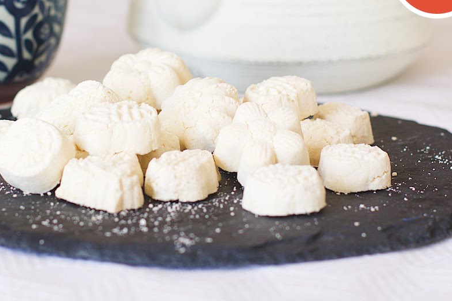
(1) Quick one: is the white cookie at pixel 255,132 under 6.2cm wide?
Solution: Yes
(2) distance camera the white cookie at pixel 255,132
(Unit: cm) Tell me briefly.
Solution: Somewhere near 45.1cm.
